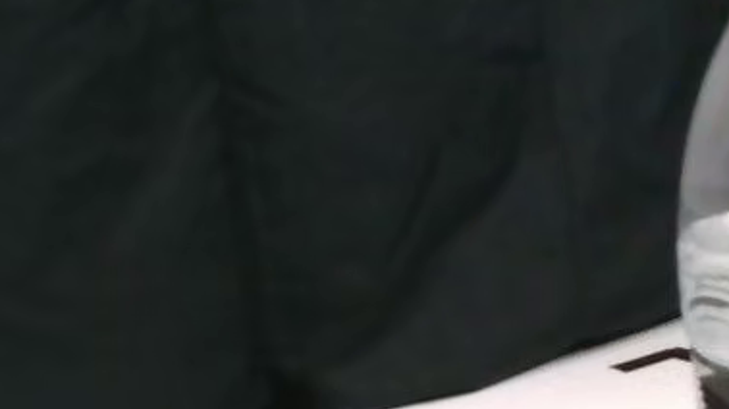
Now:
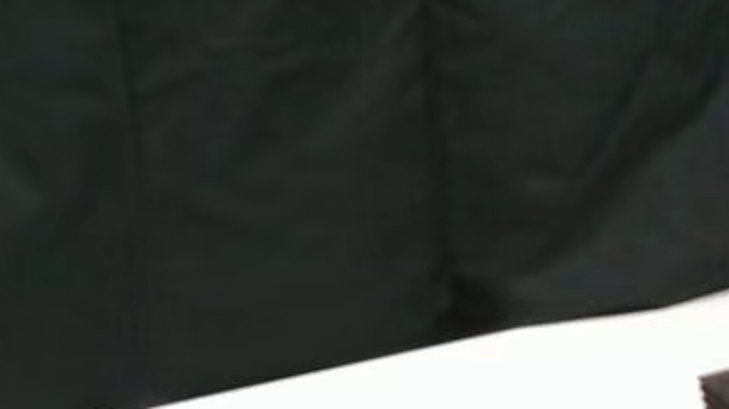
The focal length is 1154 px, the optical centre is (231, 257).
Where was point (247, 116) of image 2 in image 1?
[39, 217]
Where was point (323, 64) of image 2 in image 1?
[118, 158]
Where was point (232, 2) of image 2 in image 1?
[15, 97]
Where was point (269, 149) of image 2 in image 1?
[64, 251]
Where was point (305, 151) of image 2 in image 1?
[104, 250]
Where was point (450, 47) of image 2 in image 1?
[250, 135]
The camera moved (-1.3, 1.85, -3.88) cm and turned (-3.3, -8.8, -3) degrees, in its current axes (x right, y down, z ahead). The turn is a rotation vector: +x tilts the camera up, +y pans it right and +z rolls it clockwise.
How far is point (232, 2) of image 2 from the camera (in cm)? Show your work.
Match in image 1: (15, 97)
Lens distortion: small
Without the rotation = (15, 97) rotated by (3.3, 8.8, 3) degrees = (204, 25)
Disparity in x = 204 − 232 = -28 px
Pixels from centre = 204 − 231 = -27 px
Depth = (focal length × move right − pixels from centre × move ahead) / disparity = (1154 × (-1.3) − (-27) × (-3.88)) / (-28) = (-1500.2 − 104.76) / (-28) = -1604.96 / (-28) = 57.3 cm
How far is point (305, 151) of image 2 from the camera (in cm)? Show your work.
Match in image 1: (104, 250)
Lens distortion: small
Without the rotation = (104, 250) rotated by (3.3, 8.8, 3) degrees = (284, 182)
Disparity in y = 182 − 151 = 31 px
Pixels from centre = 182 − 257 = -75 px
Depth = (focal length × move down − pixels from centre × move ahead) / disparity = (1154 × 1.85 − (-75) × (-3.88)) / 31 = (2134.9 − 291) / 31 = 1843.9 / 31 = 59.5 cm
